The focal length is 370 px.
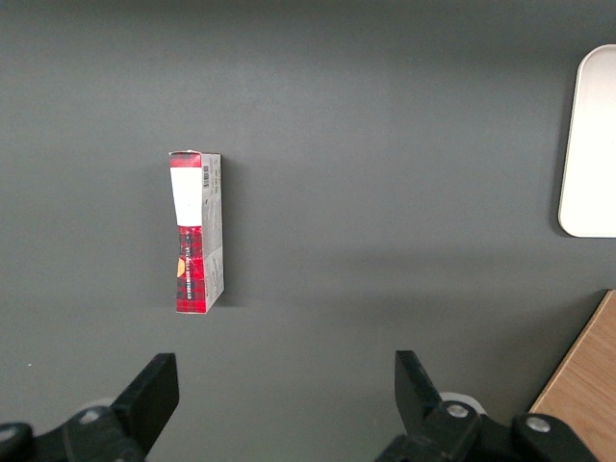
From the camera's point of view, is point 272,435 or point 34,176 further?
point 272,435

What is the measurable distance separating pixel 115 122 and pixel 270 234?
0.268 meters

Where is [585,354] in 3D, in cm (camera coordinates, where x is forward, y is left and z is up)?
(55.2, -40.9, -17.6)

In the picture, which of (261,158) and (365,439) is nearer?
(261,158)

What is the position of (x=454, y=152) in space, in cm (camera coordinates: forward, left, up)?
(52.9, -20.5, 11.9)

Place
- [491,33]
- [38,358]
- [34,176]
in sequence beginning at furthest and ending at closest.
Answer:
[38,358], [34,176], [491,33]

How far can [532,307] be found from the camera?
575mm

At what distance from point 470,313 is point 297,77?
1.429ft

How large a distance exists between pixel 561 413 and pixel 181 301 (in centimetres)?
58.4

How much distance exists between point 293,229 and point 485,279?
30.3 centimetres

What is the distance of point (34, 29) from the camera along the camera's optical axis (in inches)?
19.61

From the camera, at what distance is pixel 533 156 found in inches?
20.90

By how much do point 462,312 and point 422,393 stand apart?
20.42 inches

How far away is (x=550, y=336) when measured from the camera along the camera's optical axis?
586mm

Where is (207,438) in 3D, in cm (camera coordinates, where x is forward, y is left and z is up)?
(62.5, 17.4, -34.1)

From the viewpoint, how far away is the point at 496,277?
567mm

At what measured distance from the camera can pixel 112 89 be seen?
0.513 metres

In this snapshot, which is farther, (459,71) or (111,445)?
(459,71)

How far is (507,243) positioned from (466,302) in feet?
0.354

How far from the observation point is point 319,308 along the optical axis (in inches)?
22.77

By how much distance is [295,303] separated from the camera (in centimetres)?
57.6

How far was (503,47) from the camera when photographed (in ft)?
1.645

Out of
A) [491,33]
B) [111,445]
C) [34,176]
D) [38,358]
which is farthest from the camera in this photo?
[38,358]
